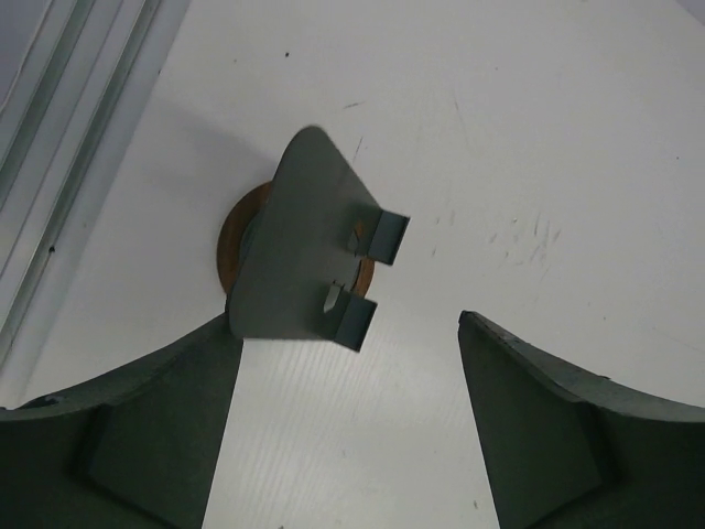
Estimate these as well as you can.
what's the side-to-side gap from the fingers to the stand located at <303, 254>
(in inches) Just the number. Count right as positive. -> -0.6
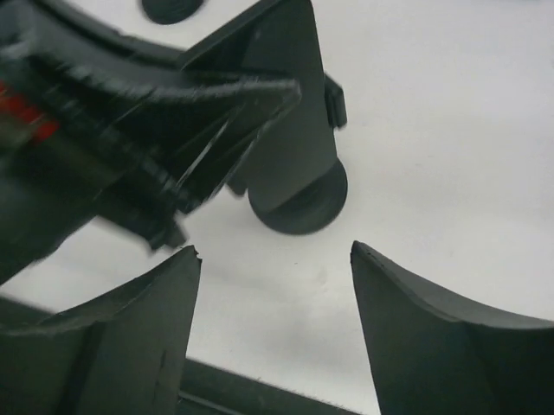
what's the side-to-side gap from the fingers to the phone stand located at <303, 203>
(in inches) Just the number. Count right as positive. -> +1.1
